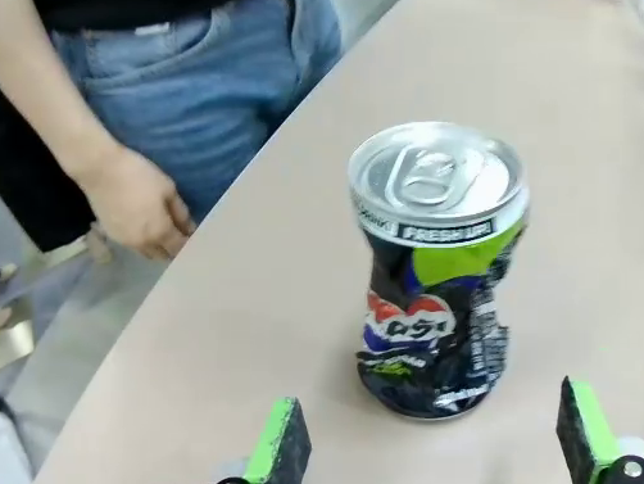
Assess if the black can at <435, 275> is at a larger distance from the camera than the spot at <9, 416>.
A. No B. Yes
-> A. No
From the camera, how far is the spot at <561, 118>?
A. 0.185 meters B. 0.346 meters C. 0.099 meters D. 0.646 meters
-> B. 0.346 meters
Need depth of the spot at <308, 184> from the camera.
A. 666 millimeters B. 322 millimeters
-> B. 322 millimeters
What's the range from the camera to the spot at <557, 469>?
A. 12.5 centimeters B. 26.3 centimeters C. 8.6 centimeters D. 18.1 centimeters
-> D. 18.1 centimeters
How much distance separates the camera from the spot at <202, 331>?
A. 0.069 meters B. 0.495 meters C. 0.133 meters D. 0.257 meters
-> D. 0.257 meters
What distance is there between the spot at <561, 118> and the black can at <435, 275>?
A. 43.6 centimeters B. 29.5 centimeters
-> B. 29.5 centimeters
